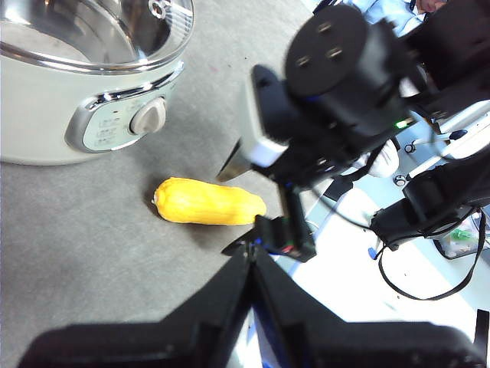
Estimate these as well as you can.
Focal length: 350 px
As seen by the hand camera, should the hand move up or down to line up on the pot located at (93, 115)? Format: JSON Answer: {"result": "up"}
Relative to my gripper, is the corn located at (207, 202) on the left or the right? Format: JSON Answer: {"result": "left"}
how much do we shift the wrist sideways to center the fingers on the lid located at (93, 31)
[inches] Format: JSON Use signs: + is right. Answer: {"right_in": -6.7}
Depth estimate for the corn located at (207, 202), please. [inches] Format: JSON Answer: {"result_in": 13.9}
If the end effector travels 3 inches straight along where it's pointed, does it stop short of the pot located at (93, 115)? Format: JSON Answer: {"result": true}
